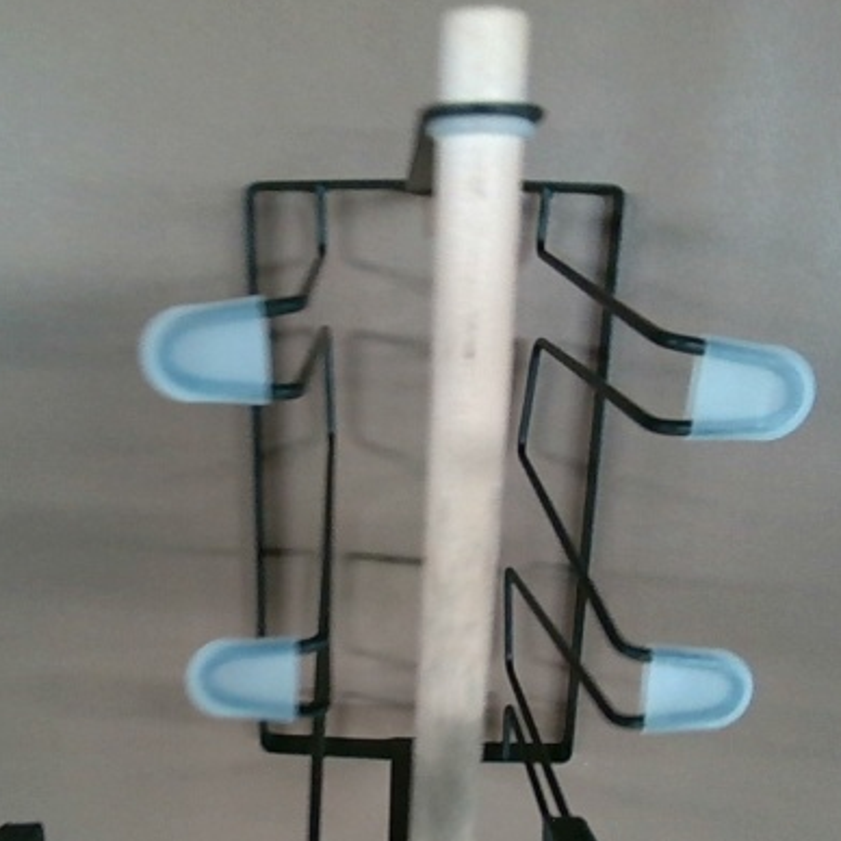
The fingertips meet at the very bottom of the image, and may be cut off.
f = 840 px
Q: To point directly at the rod near (482,37), which way does the arm need to shift in the wrist camera view, upward or downward?
A: Up
Q: What's the lateral misalignment of the rod near (482,37) relative to the jaws?
A: 3.0 cm to the right
